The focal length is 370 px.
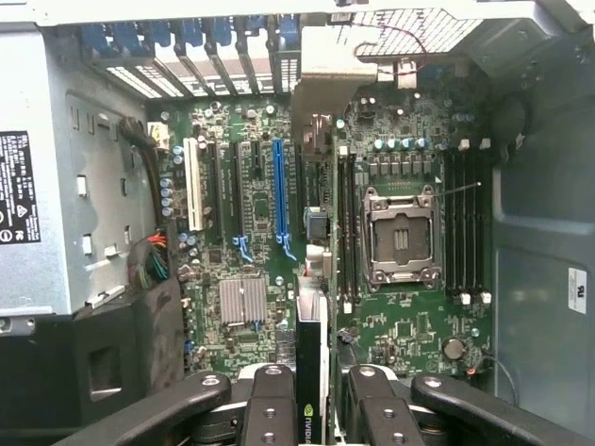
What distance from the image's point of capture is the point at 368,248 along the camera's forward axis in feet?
1.182

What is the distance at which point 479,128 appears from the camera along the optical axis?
355mm

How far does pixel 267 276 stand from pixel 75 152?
19.8 centimetres

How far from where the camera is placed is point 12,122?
0.210 metres

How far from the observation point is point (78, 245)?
0.232m

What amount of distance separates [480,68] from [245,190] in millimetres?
242

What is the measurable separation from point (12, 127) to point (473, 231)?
376 mm

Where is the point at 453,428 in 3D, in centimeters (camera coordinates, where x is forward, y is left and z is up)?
(9.3, -3.9, -5.2)

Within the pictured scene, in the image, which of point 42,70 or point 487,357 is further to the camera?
point 487,357

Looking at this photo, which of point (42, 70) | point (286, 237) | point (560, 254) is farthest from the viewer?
point (286, 237)

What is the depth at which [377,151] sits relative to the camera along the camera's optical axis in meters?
0.358

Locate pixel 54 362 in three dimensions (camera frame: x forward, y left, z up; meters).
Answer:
(0.217, 0.145, -0.083)

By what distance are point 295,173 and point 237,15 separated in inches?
6.67

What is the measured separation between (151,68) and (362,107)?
188 mm

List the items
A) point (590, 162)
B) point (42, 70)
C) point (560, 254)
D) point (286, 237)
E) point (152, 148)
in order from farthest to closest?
point (286, 237)
point (152, 148)
point (560, 254)
point (590, 162)
point (42, 70)

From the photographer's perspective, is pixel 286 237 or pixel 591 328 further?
pixel 286 237

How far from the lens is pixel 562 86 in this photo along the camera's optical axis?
261 mm

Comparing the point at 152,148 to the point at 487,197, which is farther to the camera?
the point at 487,197

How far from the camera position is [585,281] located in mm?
251

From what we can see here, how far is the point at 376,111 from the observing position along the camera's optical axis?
0.355 m

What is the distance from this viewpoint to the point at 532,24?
22.7 cm

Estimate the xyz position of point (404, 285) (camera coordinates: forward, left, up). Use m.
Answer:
(0.368, -0.107, -0.062)

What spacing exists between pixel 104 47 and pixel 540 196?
339mm
